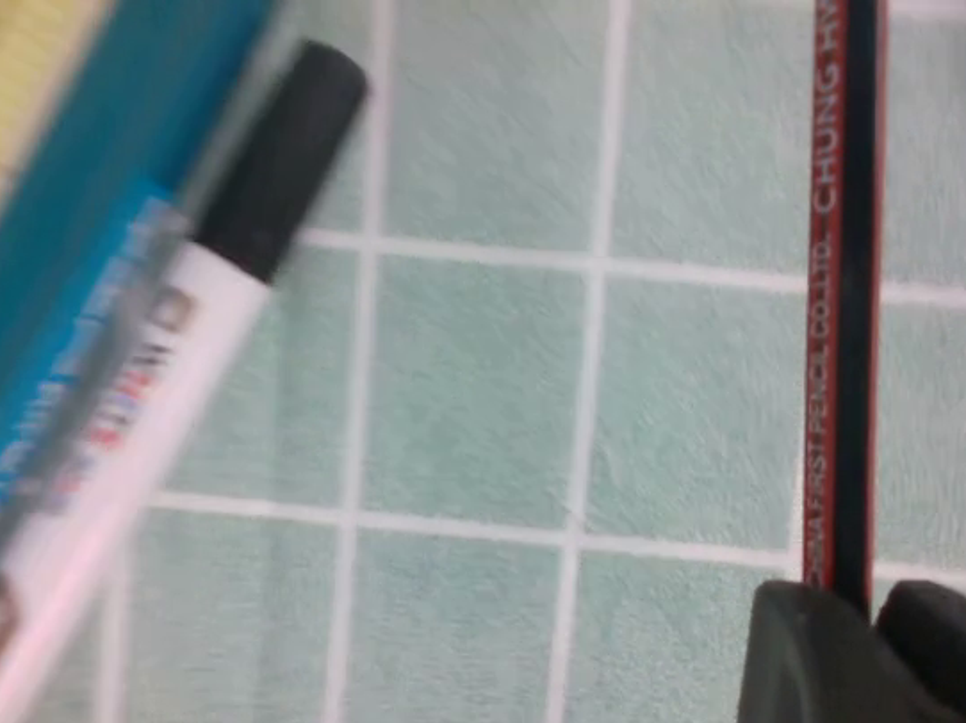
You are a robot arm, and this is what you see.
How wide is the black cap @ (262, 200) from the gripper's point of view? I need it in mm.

It's about 14 mm across.

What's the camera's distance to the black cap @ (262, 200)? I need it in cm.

Roughly 17.4 cm.

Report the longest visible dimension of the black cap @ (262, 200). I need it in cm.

Probably 3.7 cm.

